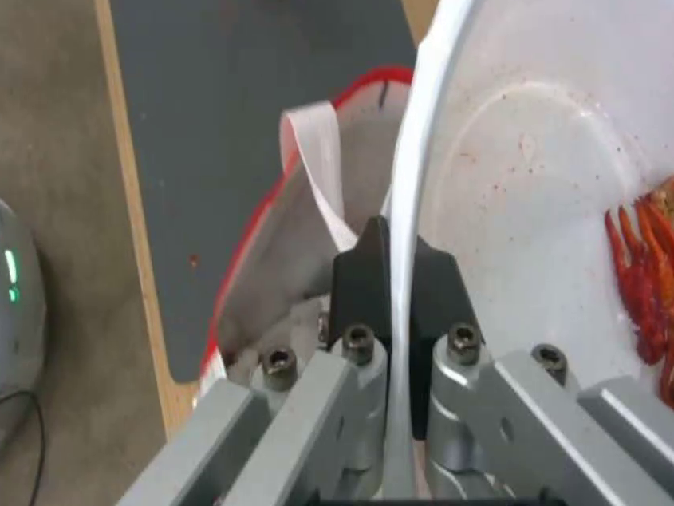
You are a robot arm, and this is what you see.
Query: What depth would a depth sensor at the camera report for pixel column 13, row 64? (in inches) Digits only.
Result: 45.7
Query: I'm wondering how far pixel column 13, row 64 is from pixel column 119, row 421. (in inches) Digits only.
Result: 33.0
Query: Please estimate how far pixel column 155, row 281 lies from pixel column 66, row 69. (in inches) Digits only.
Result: 42.6
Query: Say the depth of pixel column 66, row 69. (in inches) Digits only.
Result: 47.2
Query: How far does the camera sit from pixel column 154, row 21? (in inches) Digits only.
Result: 19.2
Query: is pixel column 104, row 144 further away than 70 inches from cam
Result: nope
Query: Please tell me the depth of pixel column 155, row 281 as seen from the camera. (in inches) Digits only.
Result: 17.0
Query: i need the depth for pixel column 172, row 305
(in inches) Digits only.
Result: 17.0
